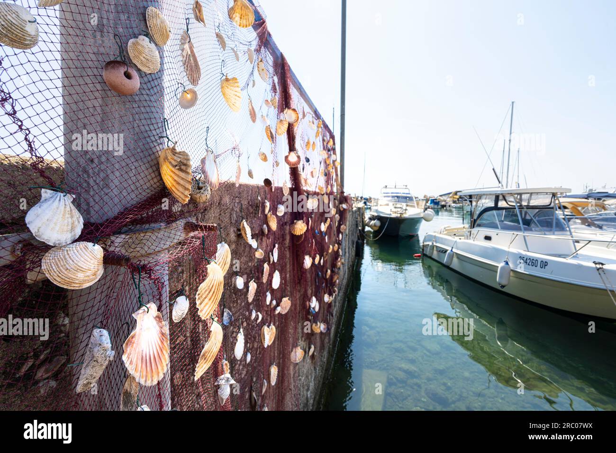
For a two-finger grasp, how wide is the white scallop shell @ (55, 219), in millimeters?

From the image, the width of the white scallop shell @ (55, 219) is estimated at 83 mm.

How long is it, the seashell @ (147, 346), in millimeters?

From one end to the other, the seashell @ (147, 346) is roughly 120 mm.

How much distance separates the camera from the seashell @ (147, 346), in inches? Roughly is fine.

The seashell @ (147, 346) is at a depth of 20 in.

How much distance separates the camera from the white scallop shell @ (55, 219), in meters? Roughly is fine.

Looking through the camera, the white scallop shell @ (55, 219) is about 0.48 m away.

